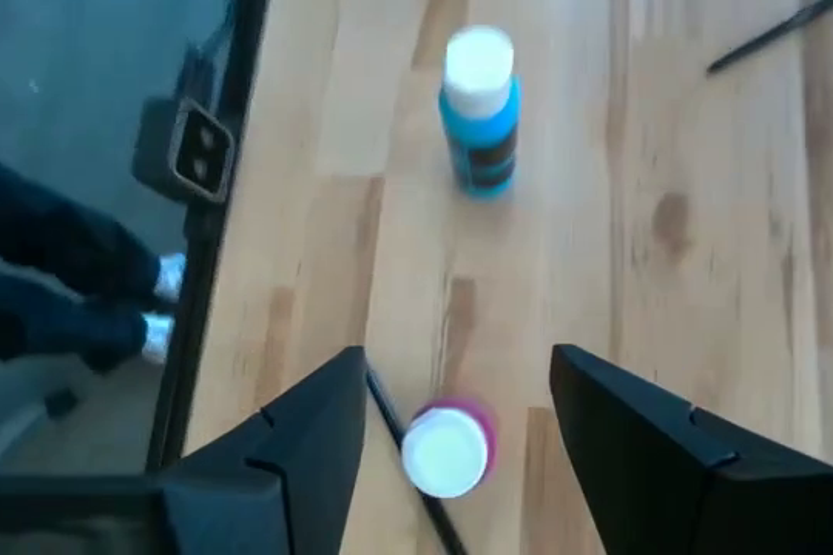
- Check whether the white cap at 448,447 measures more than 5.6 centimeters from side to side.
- No.
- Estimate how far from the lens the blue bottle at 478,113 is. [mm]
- 196 millimeters.
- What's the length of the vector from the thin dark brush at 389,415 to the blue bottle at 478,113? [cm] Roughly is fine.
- 15 centimeters.
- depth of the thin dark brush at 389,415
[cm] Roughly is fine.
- 26 centimeters.
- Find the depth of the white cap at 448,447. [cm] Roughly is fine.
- 16 centimeters.
